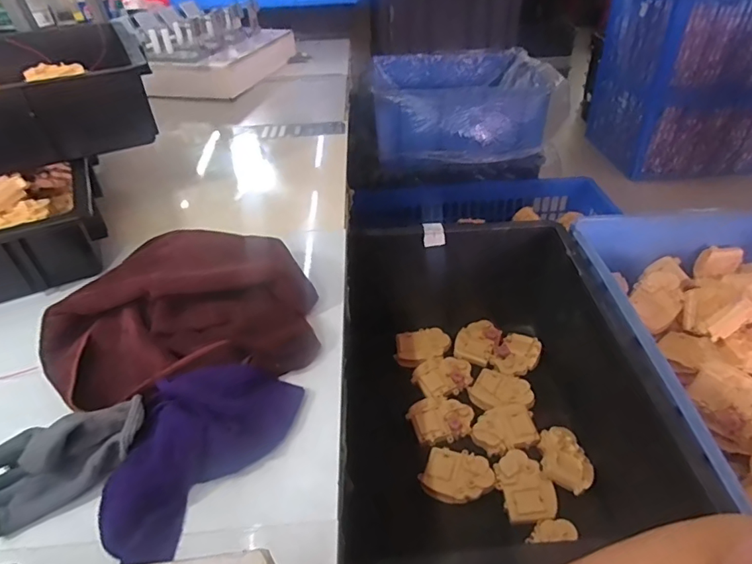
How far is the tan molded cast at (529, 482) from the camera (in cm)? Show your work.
Opposite edges: (511, 449), (539, 521)
True size ≈ 10.5 cm
Apparent size = √((539 − 511)² + (521 − 449)²) = 77 px
Focal length ≈ 480 px
Distance from the camera = focal length × true size ÷ apparent size = 480 × 10.5 ÷ 77 = 65.5 cm
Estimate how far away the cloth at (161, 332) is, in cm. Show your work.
Opposite edges: (38, 341), (315, 288)
True size ≈ 29.2 cm
Apparent size = √((315 − 38)² + (341 − 288)²) = 282 px
Distance from the camera = focal length × true size ÷ apparent size = 480 × 29.2 ÷ 282 = 49.7 cm
